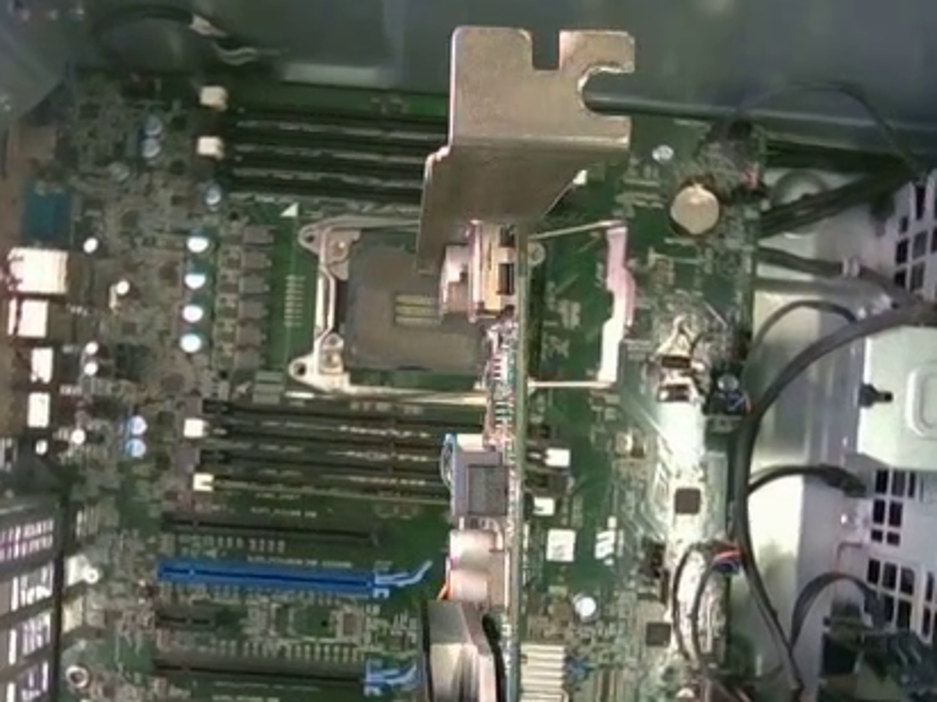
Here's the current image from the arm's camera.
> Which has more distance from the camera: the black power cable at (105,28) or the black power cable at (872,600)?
Between the black power cable at (105,28) and the black power cable at (872,600), the one that lies farther from the camera is the black power cable at (872,600).
